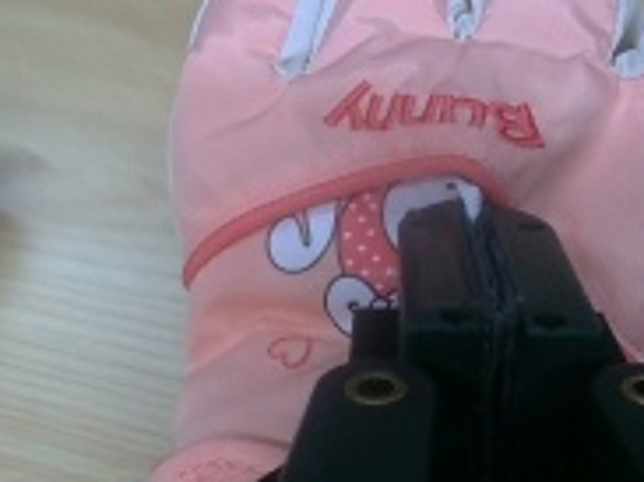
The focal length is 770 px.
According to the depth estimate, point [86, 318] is 192mm from the camera.
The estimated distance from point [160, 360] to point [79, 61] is 98mm.
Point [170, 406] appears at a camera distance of 181mm.
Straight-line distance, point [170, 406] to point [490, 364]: 117mm.
